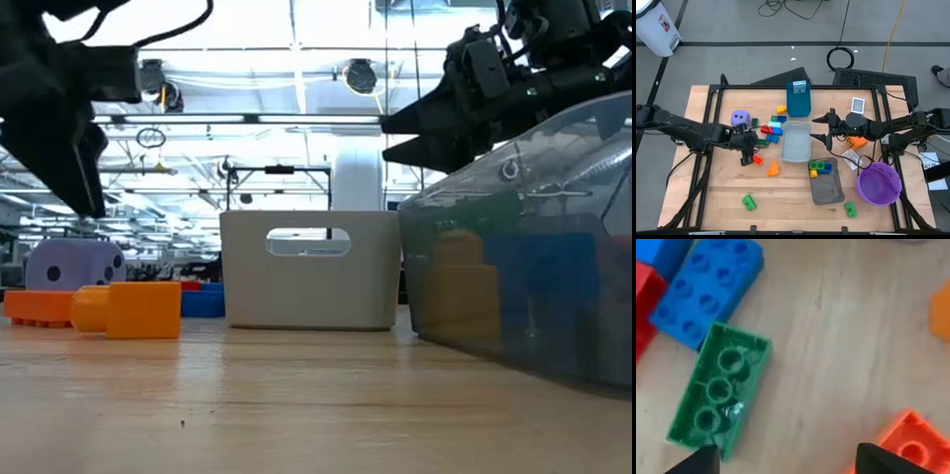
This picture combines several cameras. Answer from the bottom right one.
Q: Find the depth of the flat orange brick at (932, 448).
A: Approximately 0.169 metres.
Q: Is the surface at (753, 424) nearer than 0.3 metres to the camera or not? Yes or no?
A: yes
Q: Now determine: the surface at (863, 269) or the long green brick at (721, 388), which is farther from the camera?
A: Probably the surface at (863, 269).
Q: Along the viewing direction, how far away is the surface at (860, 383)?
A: It's 0.197 metres away.
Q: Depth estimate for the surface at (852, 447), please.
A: Looks like 0.190 metres.
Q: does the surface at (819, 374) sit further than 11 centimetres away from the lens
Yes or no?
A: yes
